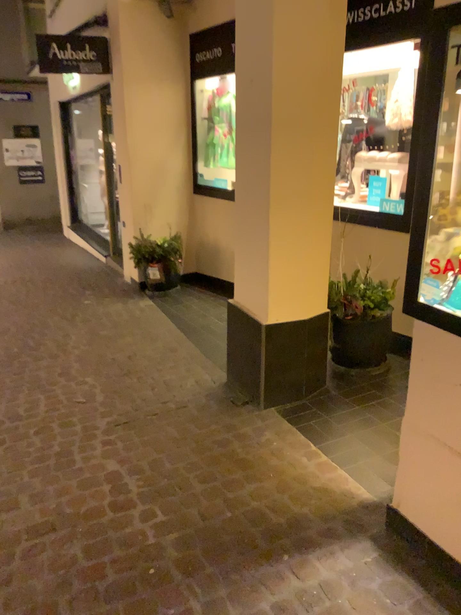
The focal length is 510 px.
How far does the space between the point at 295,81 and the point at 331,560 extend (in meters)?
1.98

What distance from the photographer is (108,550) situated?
1835mm

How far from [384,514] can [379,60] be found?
327 cm

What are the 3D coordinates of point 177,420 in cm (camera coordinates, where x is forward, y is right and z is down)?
(275, -28, 64)

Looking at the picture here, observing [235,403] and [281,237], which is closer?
[281,237]

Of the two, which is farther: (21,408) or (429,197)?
(21,408)

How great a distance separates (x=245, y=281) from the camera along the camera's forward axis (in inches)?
114

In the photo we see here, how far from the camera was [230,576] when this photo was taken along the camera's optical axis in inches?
66.4

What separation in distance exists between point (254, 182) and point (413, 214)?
1219mm

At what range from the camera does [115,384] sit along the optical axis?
325cm

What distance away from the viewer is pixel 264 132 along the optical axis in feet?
8.20

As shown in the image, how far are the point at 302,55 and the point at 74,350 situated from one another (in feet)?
8.60

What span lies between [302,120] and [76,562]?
2.06 metres

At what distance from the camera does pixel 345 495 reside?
6.79 feet

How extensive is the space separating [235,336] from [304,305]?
0.50m

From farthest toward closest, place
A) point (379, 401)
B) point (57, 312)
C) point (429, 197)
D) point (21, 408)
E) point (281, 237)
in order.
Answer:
1. point (57, 312)
2. point (21, 408)
3. point (379, 401)
4. point (281, 237)
5. point (429, 197)

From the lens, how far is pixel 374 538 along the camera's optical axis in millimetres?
1826

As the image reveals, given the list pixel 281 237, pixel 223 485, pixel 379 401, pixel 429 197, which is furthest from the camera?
pixel 379 401

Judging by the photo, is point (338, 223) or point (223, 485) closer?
point (223, 485)

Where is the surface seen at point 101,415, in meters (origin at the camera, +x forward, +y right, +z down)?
(2.84, -0.72, 0.64)

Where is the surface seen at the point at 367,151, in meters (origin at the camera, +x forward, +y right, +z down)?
(3.54, 0.96, -1.04)

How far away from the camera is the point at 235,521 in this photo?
6.38 feet

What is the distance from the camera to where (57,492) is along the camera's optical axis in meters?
2.19
